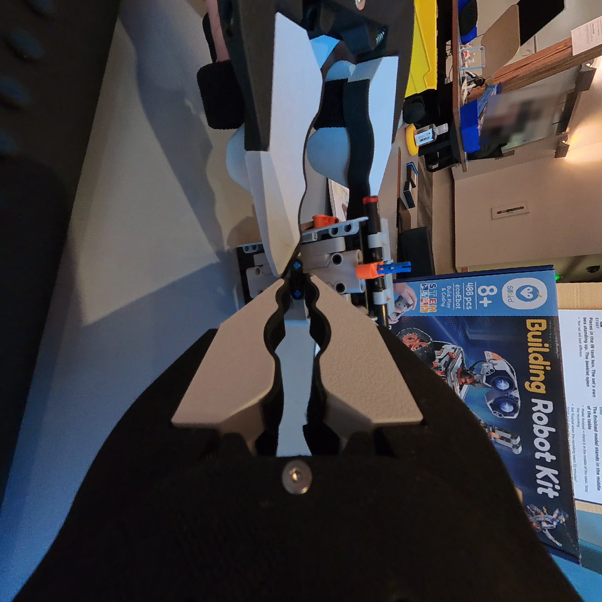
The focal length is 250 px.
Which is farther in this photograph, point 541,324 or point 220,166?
point 541,324

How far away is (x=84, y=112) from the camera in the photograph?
0.377 ft

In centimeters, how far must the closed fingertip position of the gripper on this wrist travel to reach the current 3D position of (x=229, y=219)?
8.6

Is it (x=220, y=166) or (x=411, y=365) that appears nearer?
(x=411, y=365)

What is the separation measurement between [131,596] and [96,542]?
1.1 cm

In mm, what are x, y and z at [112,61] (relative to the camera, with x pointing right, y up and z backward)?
(-103, 131, -138)

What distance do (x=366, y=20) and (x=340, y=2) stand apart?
0.75 inches

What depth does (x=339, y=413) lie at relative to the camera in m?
0.068

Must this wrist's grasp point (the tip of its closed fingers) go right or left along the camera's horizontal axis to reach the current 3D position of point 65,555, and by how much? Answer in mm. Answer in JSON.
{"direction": "left", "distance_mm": 39}

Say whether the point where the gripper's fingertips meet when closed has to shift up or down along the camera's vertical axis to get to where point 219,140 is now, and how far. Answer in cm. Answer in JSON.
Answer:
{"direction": "up", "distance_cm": 10.8}

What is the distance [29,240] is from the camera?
0.099m

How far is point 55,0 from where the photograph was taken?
0.345ft

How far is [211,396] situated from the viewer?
0.231 ft

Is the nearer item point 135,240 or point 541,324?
point 135,240

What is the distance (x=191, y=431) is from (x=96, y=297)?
0.108m

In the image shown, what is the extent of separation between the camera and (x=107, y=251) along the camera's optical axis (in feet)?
0.438

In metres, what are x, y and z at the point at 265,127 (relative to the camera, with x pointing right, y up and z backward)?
(-0.014, 0.066, -0.095)

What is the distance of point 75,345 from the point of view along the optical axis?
12.2 centimetres

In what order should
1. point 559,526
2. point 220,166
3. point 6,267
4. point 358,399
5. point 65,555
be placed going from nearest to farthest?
point 65,555, point 358,399, point 6,267, point 220,166, point 559,526

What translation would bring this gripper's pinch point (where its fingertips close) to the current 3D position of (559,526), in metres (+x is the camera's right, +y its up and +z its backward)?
(0.278, -0.255, -0.117)

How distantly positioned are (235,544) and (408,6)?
0.663 ft

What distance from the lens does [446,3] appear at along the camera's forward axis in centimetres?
197.6

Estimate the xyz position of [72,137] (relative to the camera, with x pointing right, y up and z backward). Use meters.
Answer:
(-0.100, 0.072, -0.111)

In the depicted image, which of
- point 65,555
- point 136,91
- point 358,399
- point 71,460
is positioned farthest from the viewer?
point 136,91

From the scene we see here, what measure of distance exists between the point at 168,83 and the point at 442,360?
425mm

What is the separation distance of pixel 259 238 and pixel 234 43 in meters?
0.142

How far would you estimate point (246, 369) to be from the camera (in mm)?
79
